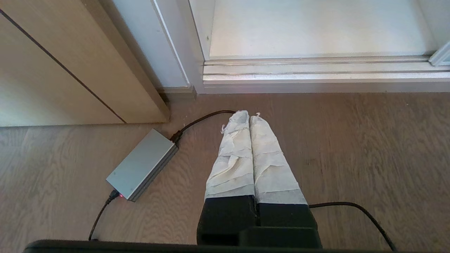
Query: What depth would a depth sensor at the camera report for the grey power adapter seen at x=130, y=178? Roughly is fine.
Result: The grey power adapter seen at x=130, y=178 sits about 0.67 m away.
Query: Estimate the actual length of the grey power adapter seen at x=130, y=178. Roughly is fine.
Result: 0.20 m.
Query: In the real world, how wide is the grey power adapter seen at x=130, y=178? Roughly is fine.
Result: Something like 0.11 m.
